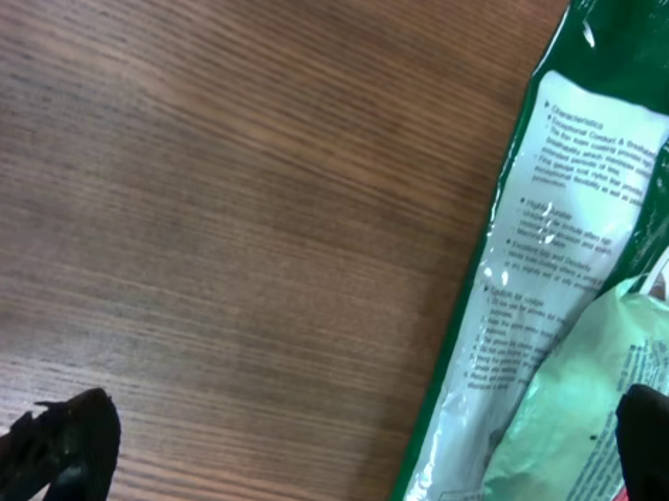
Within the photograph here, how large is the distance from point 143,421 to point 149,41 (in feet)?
0.431

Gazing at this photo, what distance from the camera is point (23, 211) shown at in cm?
15.7

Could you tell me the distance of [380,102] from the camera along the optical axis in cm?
15.9

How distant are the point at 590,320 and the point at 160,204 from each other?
0.151m

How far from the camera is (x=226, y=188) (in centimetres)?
16.1

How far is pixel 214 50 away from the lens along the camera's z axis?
0.152 m

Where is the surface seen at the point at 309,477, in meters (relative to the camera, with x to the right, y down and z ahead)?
(-0.010, 0.091, 0.185)

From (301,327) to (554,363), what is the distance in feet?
0.304

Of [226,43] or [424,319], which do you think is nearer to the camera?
[226,43]

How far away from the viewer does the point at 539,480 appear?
0.156 m

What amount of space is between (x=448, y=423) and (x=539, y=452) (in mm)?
34

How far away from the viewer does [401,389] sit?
18.1 cm

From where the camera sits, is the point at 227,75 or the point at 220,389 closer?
the point at 227,75

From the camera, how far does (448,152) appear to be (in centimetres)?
16.4

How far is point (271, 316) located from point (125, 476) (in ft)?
0.270

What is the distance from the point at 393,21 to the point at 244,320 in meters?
0.116

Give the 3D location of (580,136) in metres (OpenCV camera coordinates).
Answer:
(0.086, -0.040, 0.154)

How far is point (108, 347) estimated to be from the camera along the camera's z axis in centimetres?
16.8

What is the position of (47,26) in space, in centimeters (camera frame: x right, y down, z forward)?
(-8.7, -6.8, 14.7)

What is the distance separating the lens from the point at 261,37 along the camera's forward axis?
5.98 inches
